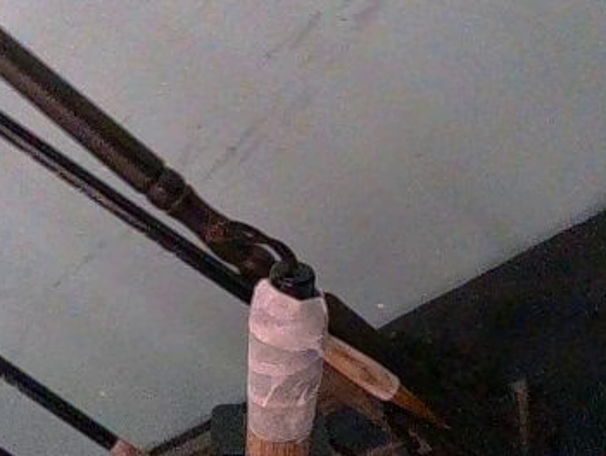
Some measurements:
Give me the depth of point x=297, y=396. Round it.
13 cm
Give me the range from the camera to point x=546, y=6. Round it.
32 cm
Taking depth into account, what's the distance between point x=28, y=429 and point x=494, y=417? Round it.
56 cm
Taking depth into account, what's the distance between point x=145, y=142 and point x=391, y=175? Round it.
15 cm
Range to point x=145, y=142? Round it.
41 cm
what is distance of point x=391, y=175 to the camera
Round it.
40 cm
